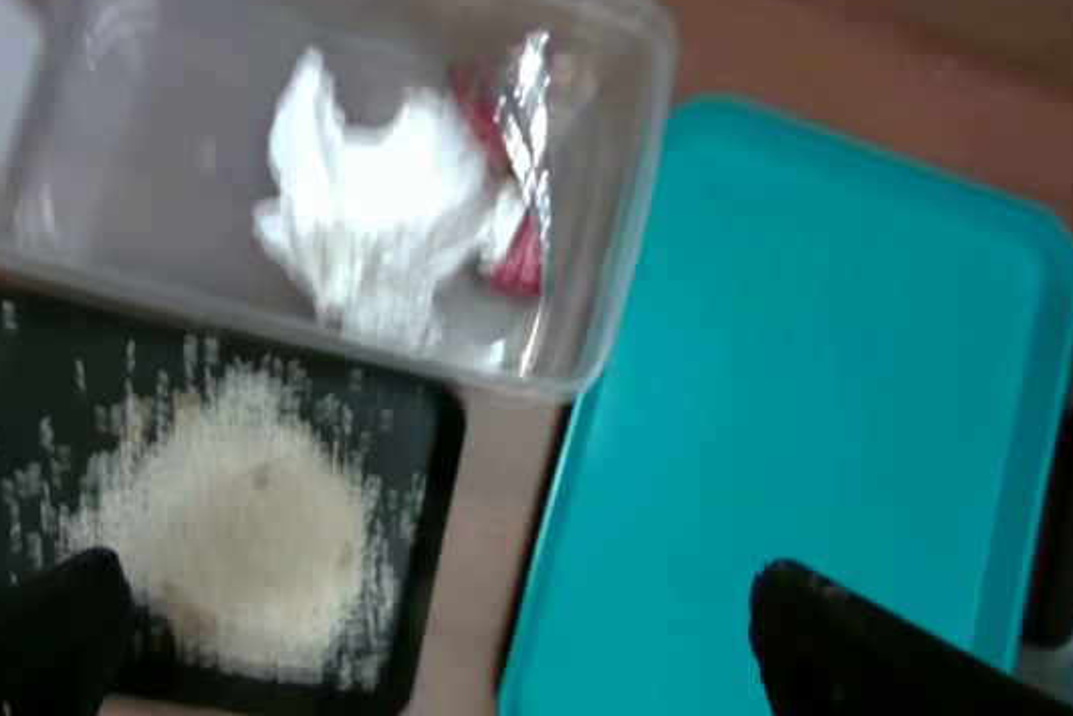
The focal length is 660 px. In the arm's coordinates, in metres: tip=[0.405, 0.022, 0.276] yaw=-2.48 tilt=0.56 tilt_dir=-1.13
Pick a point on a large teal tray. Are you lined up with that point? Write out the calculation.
Large teal tray: at (815, 416)
Going straight down, the gripper lands at: (373, 459)
Offset right in the picture ≈ 0.272 m
Offset up in the picture ≈ 0.025 m
Picture right, in the arm's axes = (cos(yaw), sin(yaw)) = (cos(-2.48), sin(-2.48)) = (-0.789, -0.614)
Picture up, in the arm's axes = (-sin(yaw), cos(yaw)) = (0.614, -0.789)
Move = offset right × picture right + offset up × picture up = 0.272 × (-0.789, -0.614) + 0.025 × (0.614, -0.789) = (-0.199, -0.187) m
New position = tip + move = (0.405, 0.022) + (-0.199, -0.187) = (0.206, -0.165) m
Length of the move = √((-0.199)² + (-0.187)²) = 0.273 m
Lined up (within 0.02 m)? 0.273 ≥ 0.02, so no
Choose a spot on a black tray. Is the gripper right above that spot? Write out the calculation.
Black tray: at (5, 341)
Going straight down, the gripper lands at: (373, 459)
Offset right in the picture ≈ -0.198 m
Offset up in the picture ≈ 0.063 m
Picture right, in the arm's axes = (cos(yaw), sin(yaw)) = (cos(-2.48), sin(-2.48)) = (-0.789, -0.614)
Picture up, in the arm's axes = (-sin(yaw), cos(yaw)) = (0.614, -0.789)
Move = offset right × picture right + offset up × picture up = -0.198 × (-0.789, -0.614) + 0.063 × (0.614, -0.789) = (0.195, 0.072) m
New position = tip + move = (0.405, 0.022) + (0.195, 0.072) = (0.600, 0.094) m
Length of the move = √(0.195² + 0.072²) = 0.208 m
Lined up (within 0.02 m)? 0.208 ≥ 0.02, so no
